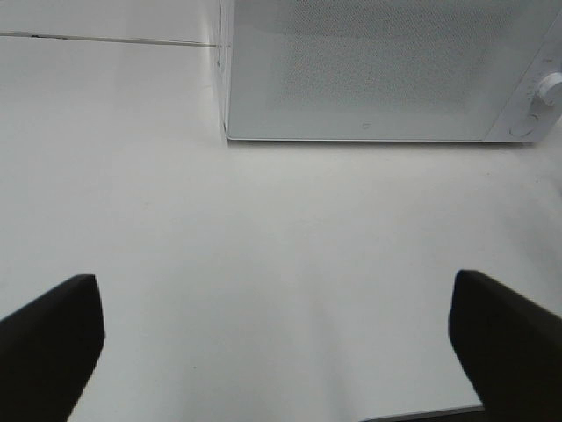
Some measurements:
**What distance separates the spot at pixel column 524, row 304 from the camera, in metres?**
0.099 meters

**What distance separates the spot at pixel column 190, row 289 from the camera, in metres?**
0.394 meters

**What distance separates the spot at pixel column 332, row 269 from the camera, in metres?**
0.425 meters

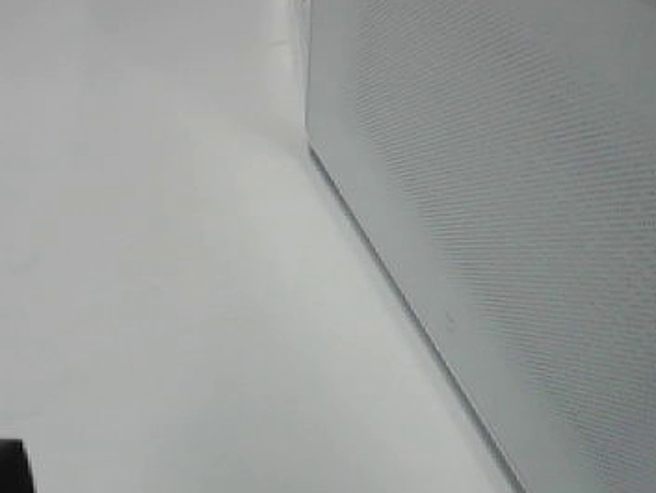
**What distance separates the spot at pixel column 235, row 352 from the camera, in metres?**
0.442 meters

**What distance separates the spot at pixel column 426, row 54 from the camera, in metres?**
0.367 meters

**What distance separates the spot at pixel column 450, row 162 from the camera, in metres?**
0.371 meters

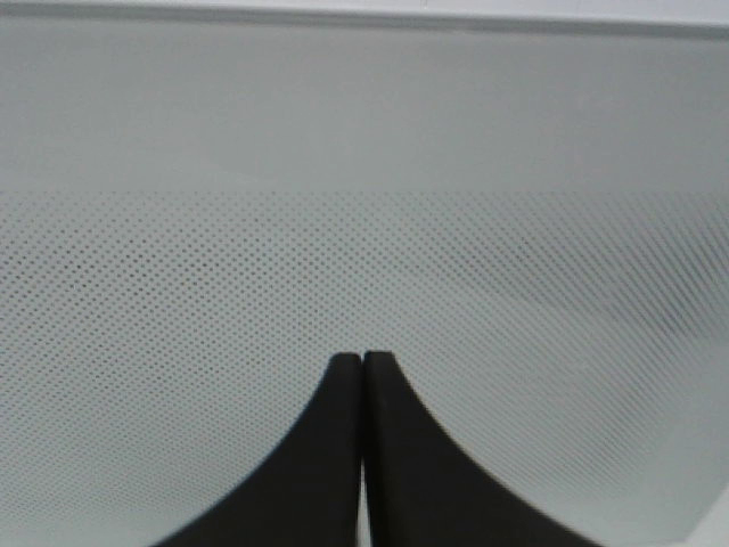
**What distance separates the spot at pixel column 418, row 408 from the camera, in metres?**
0.093 meters

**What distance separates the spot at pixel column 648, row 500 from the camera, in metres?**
0.305 meters

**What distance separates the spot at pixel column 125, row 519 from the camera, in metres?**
0.255 meters

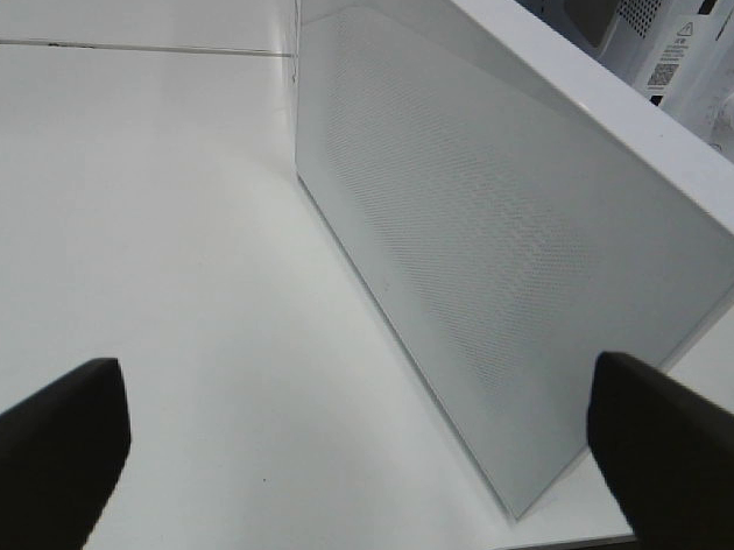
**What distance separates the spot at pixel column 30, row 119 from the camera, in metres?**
0.550 meters

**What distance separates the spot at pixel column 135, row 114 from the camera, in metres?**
0.571 meters

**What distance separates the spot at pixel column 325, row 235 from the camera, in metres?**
0.490 meters

